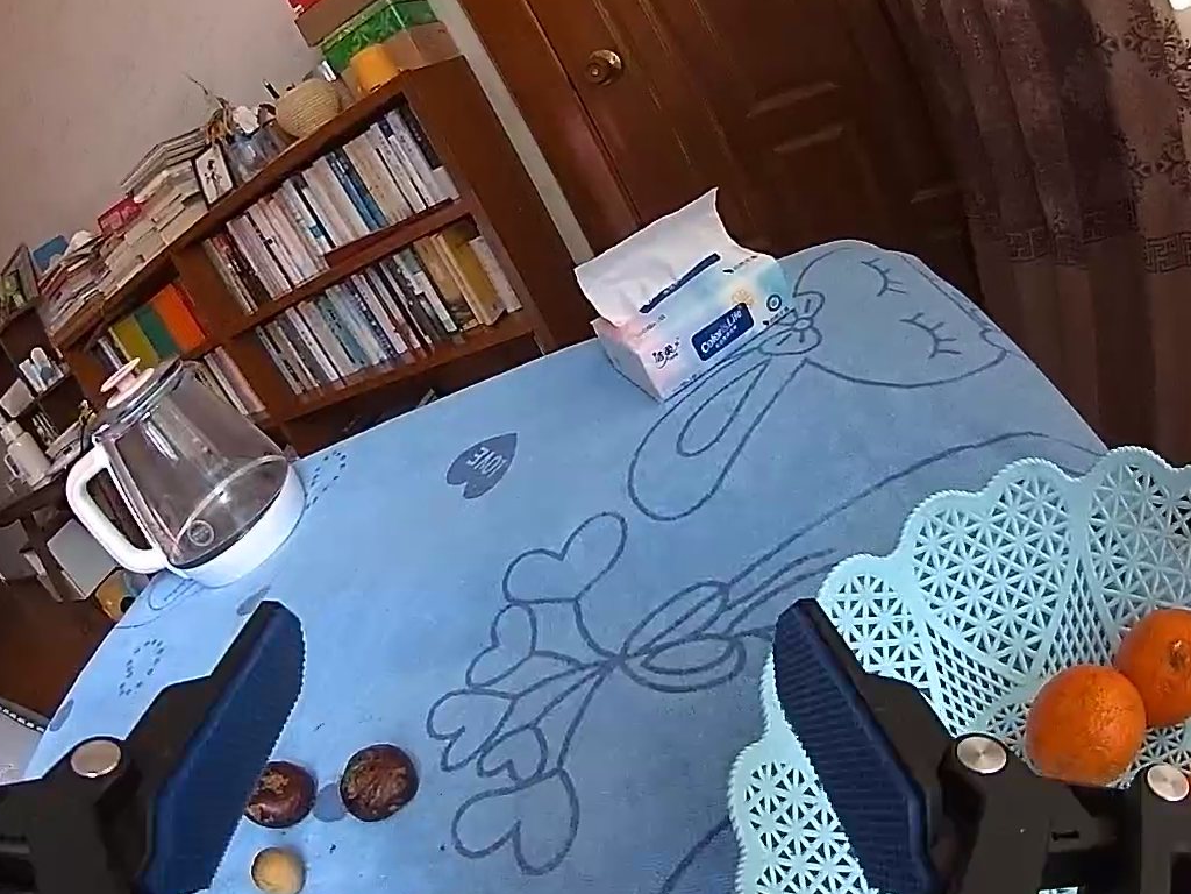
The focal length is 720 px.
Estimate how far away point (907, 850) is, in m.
0.06
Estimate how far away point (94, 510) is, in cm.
58.8
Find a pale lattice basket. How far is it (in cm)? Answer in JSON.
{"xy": [1001, 587], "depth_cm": 21.2}
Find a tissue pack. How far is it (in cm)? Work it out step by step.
Pixel: (678, 292)
Endpoints: (603, 345), (745, 248)
Apparent size = √((745 − 603)² + (345 − 248)²) = 172 px
Actual size ≈ 12.6 cm
Distance = focal length × actual size ÷ apparent size = 720 × 12.6 ÷ 172 = 52.7 cm
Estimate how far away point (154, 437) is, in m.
0.56
